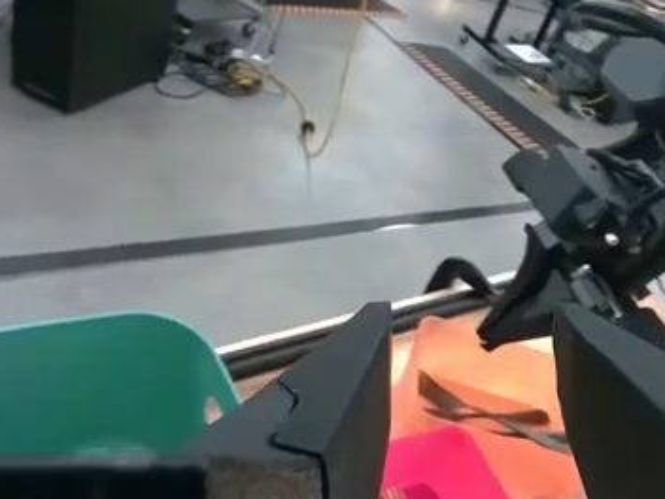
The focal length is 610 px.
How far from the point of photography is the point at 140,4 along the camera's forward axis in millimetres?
2473

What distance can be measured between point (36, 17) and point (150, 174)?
2.155 feet

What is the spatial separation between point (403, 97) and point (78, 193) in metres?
2.112

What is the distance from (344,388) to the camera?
73 mm

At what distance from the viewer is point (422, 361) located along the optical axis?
0.623 m

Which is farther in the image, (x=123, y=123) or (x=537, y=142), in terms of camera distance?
(x=537, y=142)

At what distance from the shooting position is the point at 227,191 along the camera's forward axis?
92.09 inches

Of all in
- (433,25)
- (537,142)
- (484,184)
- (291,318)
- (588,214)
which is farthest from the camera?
(433,25)

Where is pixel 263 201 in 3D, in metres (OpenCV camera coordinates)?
(-0.251, -0.184, 2.364)

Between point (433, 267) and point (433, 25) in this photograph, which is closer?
point (433, 267)

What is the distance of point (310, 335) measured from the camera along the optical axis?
0.616 metres

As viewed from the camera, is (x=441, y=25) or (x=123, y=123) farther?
(x=441, y=25)

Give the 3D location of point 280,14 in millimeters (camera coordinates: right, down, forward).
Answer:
(-336, -1564, 4078)

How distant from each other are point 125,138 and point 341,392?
98.66 inches

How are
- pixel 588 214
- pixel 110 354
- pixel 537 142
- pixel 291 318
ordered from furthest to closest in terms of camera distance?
1. pixel 537 142
2. pixel 291 318
3. pixel 110 354
4. pixel 588 214

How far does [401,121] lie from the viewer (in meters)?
3.345

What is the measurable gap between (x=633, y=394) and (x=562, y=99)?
16.204 ft

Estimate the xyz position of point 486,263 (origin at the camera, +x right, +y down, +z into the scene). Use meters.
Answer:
(0.629, 0.058, 2.441)

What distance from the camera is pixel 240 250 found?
6.845 feet

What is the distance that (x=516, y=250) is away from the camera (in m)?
2.603

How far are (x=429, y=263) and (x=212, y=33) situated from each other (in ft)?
6.319

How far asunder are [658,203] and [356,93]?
3272 millimetres

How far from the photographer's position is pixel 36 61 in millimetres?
2340
